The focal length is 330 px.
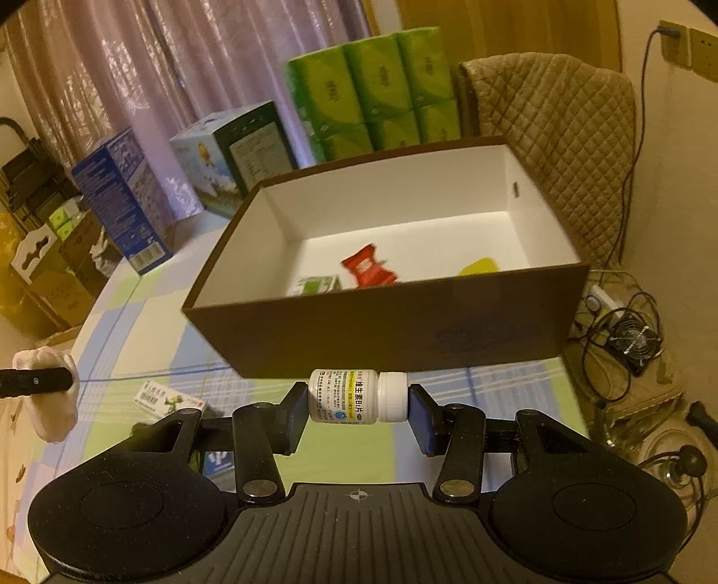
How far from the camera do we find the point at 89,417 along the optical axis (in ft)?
1.24

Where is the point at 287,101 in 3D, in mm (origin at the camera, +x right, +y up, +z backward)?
(-318, 942, -1268)

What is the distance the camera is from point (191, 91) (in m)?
1.11

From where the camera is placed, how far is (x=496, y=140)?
0.35 meters

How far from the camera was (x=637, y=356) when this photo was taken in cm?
50.7

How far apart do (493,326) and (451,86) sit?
16.87 inches

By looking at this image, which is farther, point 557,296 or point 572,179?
point 572,179

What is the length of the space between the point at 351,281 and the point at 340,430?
192 mm

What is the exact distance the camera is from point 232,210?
58.7 cm

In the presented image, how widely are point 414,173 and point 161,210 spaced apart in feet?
1.86

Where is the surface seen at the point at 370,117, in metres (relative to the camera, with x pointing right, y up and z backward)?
(0.018, 0.294, -0.447)

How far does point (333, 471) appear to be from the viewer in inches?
10.54

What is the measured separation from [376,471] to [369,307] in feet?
0.45

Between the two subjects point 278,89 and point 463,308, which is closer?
point 463,308

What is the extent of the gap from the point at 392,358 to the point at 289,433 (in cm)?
20.6

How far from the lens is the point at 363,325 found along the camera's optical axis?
26.2 cm

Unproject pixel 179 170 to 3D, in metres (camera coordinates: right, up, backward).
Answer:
(-0.891, 0.704, -1.400)

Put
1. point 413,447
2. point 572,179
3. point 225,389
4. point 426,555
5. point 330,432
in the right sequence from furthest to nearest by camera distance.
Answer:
1. point 572,179
2. point 225,389
3. point 330,432
4. point 413,447
5. point 426,555

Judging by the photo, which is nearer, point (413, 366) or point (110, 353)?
point (413, 366)

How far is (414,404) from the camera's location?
11.9 cm

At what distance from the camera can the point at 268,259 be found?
448 millimetres

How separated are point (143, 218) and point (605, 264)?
1.03 metres

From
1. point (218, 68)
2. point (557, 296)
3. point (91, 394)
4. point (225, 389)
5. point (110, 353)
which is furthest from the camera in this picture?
point (218, 68)
